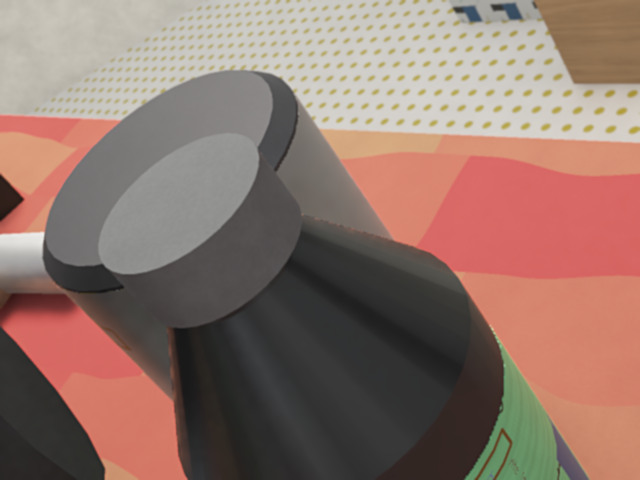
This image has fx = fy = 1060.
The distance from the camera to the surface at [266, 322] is 0.163 m.
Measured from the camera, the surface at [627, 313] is 0.295 m away.
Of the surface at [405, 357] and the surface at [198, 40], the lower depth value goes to the surface at [405, 357].
